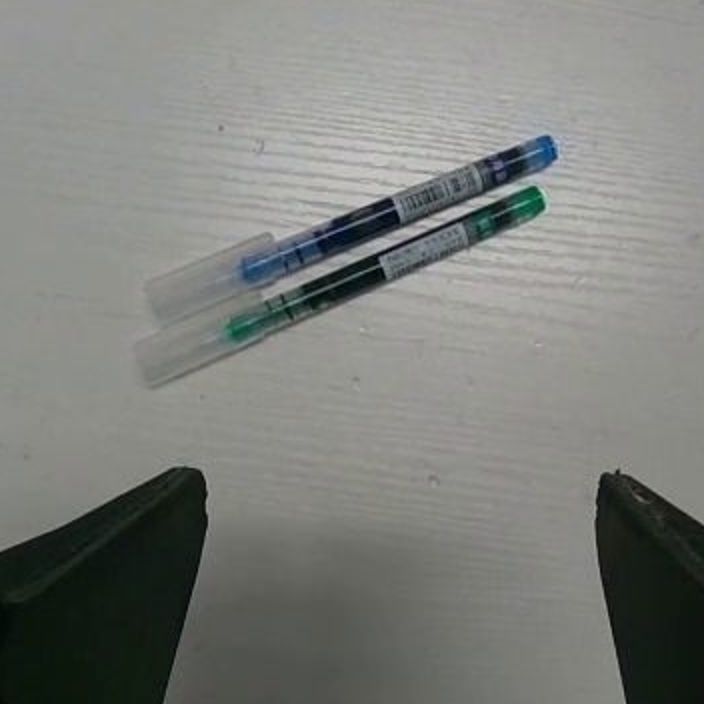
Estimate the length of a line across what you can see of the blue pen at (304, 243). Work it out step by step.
Physical size ≈ 14.1 cm
Edges: (153, 305), (552, 142)
Size in the image = √((552 − 153)² + (305 − 142)²) = 431 px
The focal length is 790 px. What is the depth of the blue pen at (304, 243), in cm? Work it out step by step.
Distance from the camera = focal length × physical size / size in the image = 790 × 14.1 / 431 = 25.8 cm
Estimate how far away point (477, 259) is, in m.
0.27
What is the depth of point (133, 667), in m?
0.12
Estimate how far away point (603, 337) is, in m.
0.27
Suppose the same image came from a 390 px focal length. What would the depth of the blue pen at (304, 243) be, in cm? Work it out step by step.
Distance from the camera = focal length × physical size / size in the image = 390 × 14.1 / 431 = 12.8 cm
